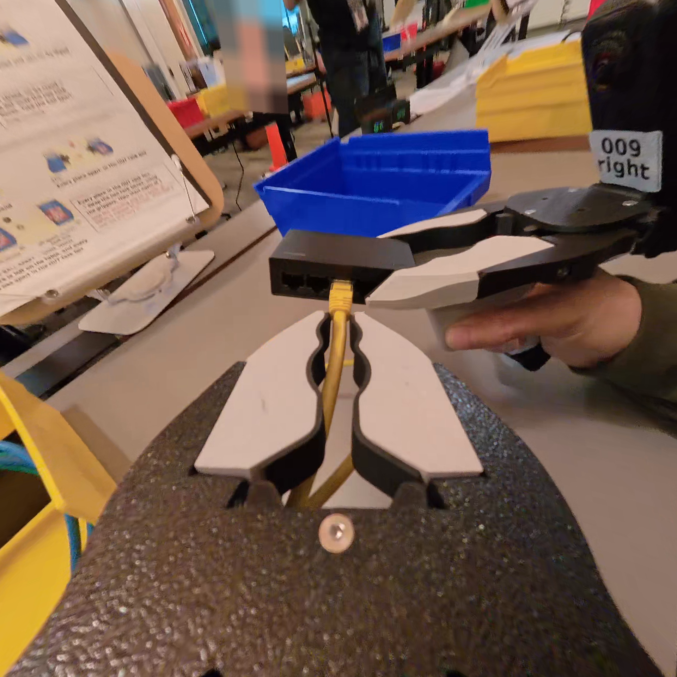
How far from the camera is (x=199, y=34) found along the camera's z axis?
15.086ft

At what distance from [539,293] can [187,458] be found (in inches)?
7.25

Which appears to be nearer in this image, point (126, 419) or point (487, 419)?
point (487, 419)

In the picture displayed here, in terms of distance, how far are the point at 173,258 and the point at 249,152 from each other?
4.720 metres

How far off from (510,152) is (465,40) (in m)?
4.034

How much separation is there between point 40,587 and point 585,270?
0.422 metres

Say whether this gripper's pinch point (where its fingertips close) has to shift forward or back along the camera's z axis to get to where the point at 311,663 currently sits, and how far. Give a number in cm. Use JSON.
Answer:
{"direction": "back", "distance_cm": 10.6}

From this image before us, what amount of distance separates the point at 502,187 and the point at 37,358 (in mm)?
805

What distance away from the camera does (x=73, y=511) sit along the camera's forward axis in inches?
6.13

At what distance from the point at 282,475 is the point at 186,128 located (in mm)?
1977

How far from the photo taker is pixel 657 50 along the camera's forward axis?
0.110 meters

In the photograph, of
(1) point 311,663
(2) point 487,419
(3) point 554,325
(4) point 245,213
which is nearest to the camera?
(1) point 311,663

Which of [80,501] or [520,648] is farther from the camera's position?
[80,501]

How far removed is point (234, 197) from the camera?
9.976ft

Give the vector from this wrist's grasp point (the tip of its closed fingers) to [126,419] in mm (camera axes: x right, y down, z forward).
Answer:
(-240, 102, 178)

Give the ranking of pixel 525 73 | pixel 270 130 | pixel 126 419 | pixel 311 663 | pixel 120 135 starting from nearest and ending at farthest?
pixel 311 663, pixel 126 419, pixel 120 135, pixel 525 73, pixel 270 130

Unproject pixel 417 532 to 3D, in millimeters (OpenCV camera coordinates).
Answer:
(14, 33, 49)

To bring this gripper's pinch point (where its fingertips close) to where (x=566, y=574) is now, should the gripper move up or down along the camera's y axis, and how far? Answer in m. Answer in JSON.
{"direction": "down", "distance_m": 0.050}

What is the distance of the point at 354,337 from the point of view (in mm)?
112

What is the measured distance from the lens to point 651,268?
291mm

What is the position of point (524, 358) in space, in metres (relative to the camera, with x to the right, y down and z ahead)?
(0.140, 0.015, 0.214)

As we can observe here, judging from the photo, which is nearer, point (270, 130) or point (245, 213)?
point (245, 213)

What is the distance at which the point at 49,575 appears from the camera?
8.86 inches

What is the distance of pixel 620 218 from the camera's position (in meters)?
0.134

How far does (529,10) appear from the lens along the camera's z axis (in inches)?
33.97

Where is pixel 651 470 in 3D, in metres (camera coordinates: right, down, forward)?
(0.203, 0.086, 0.185)

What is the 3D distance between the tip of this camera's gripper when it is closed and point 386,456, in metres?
0.087
